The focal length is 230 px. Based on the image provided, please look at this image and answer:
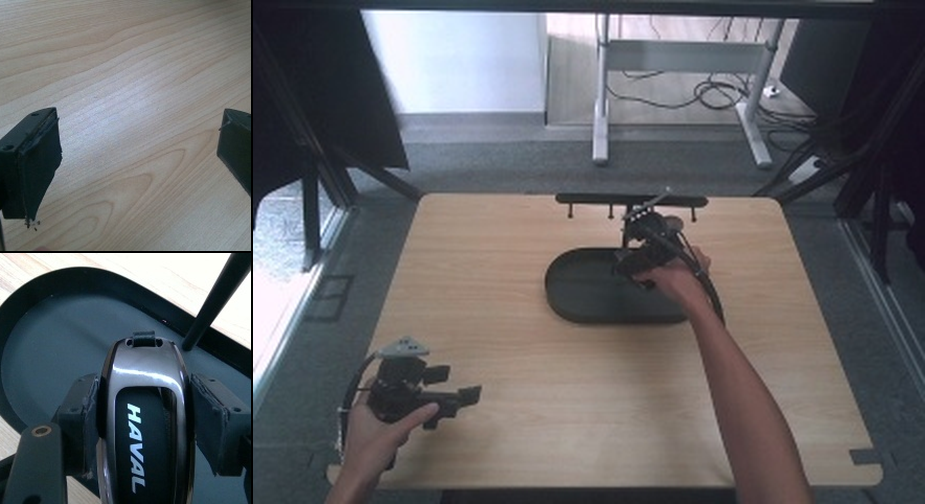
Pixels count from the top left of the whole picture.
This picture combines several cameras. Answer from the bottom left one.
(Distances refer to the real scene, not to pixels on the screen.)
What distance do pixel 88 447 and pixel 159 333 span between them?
0.526ft

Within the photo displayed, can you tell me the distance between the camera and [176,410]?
0.288 ft

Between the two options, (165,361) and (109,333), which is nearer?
(165,361)

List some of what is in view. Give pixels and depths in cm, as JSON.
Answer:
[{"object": "thin black rod", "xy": [218, 300], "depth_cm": 13.6}, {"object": "HAVAL car key fob", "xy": [144, 426], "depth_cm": 8.7}]

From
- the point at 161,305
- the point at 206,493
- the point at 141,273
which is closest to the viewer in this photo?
the point at 206,493

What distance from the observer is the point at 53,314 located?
0.222m

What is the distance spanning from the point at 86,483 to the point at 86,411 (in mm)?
130

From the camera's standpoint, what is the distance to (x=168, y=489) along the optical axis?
0.085 metres

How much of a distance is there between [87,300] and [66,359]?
0.064 metres

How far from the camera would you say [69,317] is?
221mm

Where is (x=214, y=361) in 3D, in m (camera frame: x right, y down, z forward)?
(0.081, -0.016, 0.206)

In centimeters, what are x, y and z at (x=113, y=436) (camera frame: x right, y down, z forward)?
(-0.5, 2.2, 8.8)

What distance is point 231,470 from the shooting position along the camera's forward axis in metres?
0.074

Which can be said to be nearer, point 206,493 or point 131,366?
point 131,366

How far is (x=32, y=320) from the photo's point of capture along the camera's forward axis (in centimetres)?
22.1

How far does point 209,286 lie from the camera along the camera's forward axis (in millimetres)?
229

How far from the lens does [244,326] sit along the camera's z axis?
0.715 ft

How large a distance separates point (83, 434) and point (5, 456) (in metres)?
0.155
